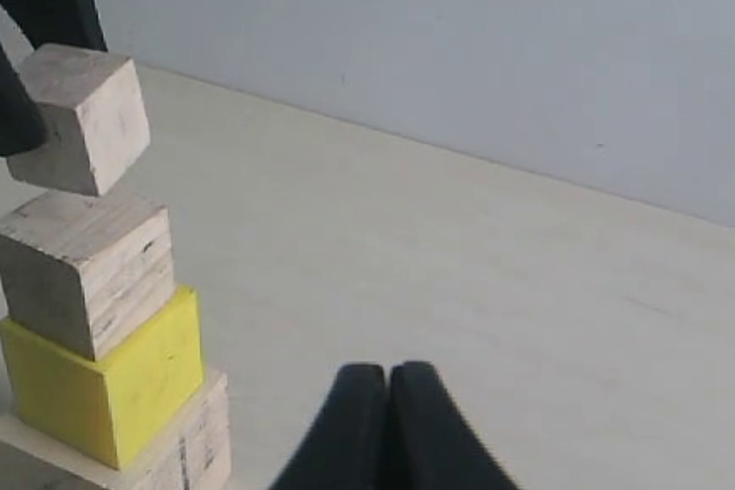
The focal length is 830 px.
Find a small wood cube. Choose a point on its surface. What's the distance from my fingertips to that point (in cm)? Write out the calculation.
Where the fingertips would meet: pixel (387, 425), depth ≈ 12.0 cm
Small wood cube: pixel (83, 122), depth ≈ 28.8 cm
Forward = object depth - fingertip depth = 28.8 - 12.0 = 16.8 cm
Right of the fingertips ≈ -10.2 cm
Down from the fingertips ≈ -5.7 cm
Total distance = √(forward² + right² + down²) = √(16.8² + (-10.2)² + (-5.7)²) = 20.5 cm
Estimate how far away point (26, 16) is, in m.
0.311
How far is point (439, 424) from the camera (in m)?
0.096
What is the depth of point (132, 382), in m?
0.358
